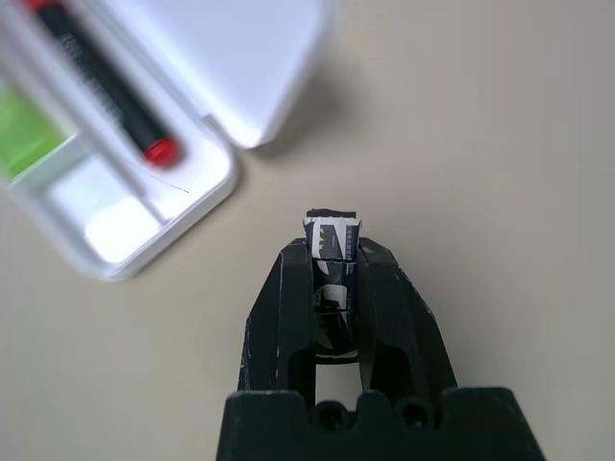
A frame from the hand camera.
What's the camera depth reading for the spot at pixel [218, 88]? [mm]
Answer: 177mm
Say which is nearer to the lens: the spot at pixel [555, 359] or the spot at pixel [375, 324].
Answer: the spot at pixel [375, 324]
Work out how far the spot at pixel [291, 307] is from the camera's viewpoint. [mm]
Answer: 89mm
Tell me the distance between the camera and the spot at pixel [370, 34]. [mm]
Answer: 214mm
Which has the larger depth value, the spot at pixel [329, 36] or the spot at pixel [211, 143]?
Answer: the spot at pixel [211, 143]
Tell me how far it is between the spot at pixel [329, 36] and the spot at pixel [291, 307]. [mm]
Answer: 95mm
